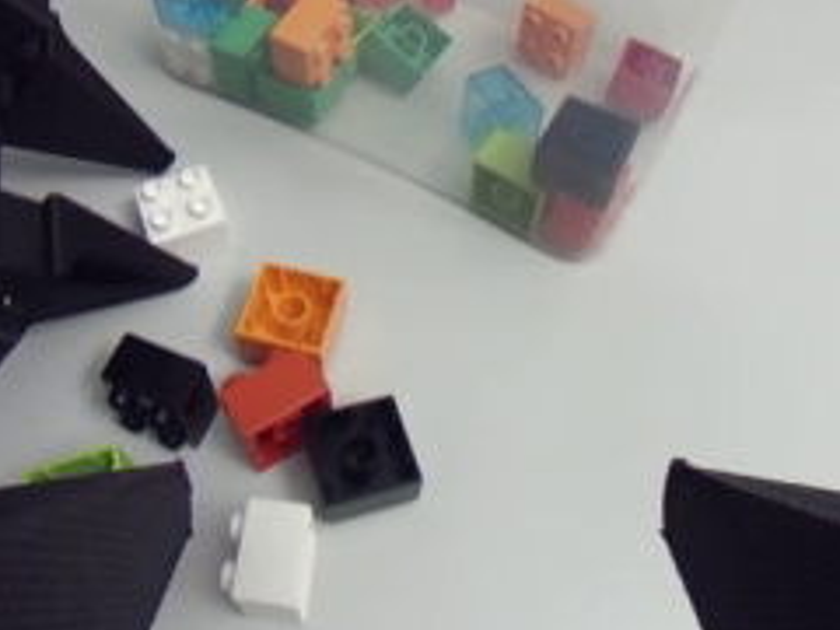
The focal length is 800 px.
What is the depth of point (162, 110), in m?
0.356
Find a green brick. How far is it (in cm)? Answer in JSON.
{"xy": [505, 197], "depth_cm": 31.1}
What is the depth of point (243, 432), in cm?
23.9
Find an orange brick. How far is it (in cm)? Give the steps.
Position in the image: (295, 302)
Edges: (243, 307), (335, 330)
Apparent size = √((335 − 243)² + (330 − 307)²) = 95 px
Actual size ≈ 3.4 cm
Depth = focal length × actual size / apparent size = 800 × 3.4 / 95 = 28.6 cm
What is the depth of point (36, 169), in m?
0.330
